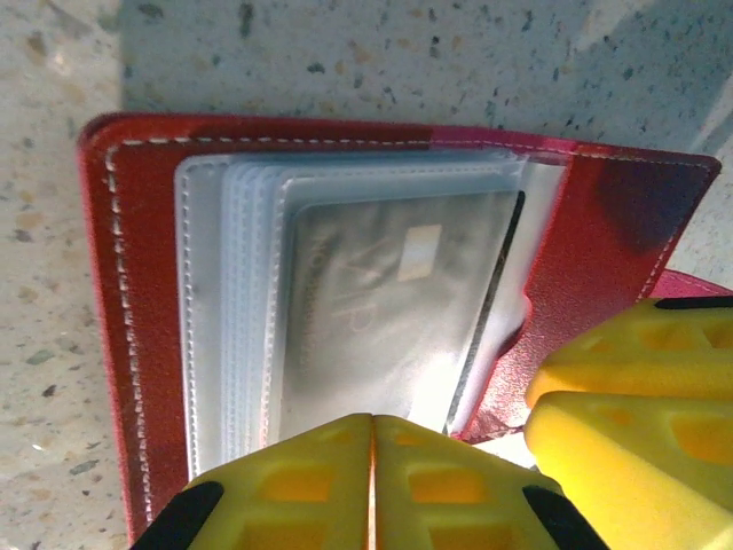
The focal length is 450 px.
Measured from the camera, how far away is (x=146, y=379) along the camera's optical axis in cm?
7.3

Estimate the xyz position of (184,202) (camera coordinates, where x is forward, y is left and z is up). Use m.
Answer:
(0.062, 0.025, 0.010)

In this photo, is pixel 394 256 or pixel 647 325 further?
pixel 647 325

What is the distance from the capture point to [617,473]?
79 millimetres

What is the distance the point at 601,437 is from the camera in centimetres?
8.1

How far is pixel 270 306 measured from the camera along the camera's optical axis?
7.2 centimetres

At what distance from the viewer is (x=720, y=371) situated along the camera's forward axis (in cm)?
8.8

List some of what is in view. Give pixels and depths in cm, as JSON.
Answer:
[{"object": "pockets", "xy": [229, 344], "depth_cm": 7.4}]

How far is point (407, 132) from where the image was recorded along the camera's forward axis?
82 mm

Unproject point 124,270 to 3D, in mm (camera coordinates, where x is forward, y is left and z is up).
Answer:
(63, 35, 0)

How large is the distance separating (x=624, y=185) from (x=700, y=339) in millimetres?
47

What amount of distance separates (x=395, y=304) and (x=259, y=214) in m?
0.035

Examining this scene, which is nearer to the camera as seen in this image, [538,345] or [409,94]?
[409,94]

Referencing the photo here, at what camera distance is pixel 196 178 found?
0.061m

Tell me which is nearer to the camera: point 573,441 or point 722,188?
point 573,441

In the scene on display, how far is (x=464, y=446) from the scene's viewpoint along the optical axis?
2.93 inches

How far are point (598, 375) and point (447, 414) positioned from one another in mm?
43
